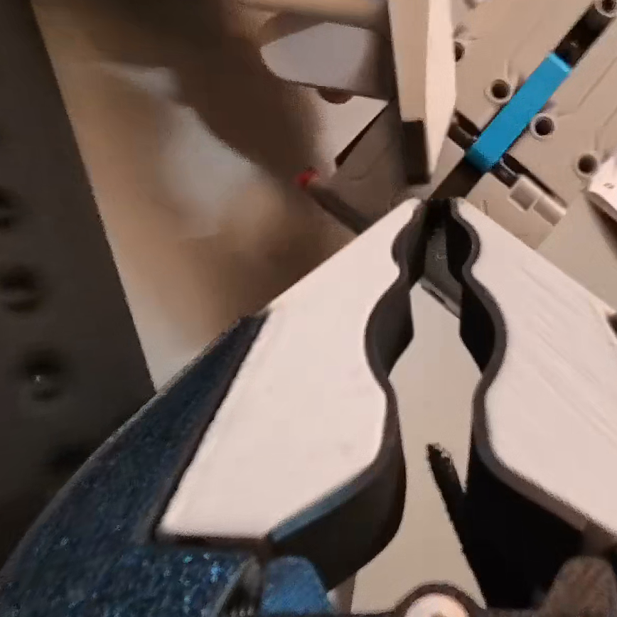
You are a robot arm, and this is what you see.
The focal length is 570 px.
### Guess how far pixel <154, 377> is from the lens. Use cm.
Pixel <154, 377> has a depth from the camera of 17.8 centimeters.

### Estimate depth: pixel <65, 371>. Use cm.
Pixel <65, 371> appears at a camera distance of 15.2 centimeters.

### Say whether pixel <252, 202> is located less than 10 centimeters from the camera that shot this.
no

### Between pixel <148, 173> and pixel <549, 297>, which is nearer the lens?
Comparing pixel <549, 297> and pixel <148, 173>, the smaller distance from the camera belongs to pixel <549, 297>.

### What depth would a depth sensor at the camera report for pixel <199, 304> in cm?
From where the picture was taken, pixel <199, 304> is about 18.9 centimeters away.

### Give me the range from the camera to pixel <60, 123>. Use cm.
Pixel <60, 123> appears at a camera distance of 17.8 centimeters.

